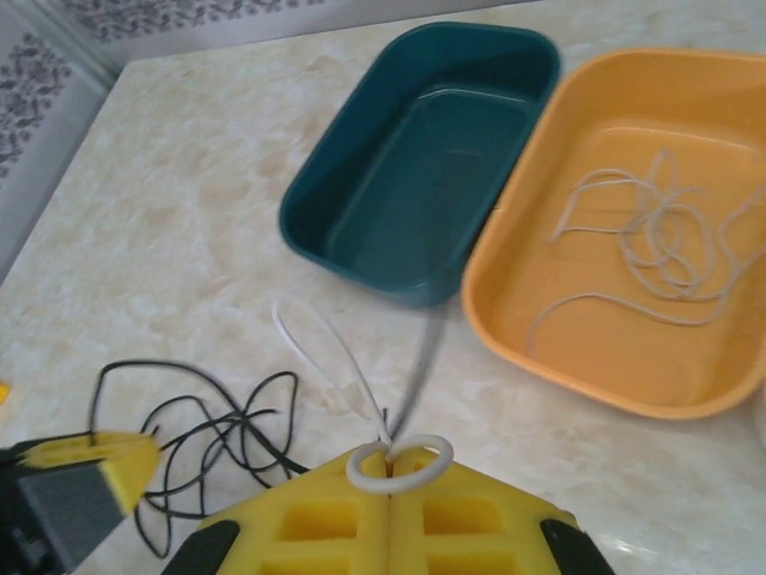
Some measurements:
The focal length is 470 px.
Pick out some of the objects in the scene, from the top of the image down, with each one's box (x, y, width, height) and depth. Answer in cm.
dark green plastic bin: [279, 23, 281, 284], 42.7 cm
orange plastic bin: [462, 49, 304, 370], 36.3 cm

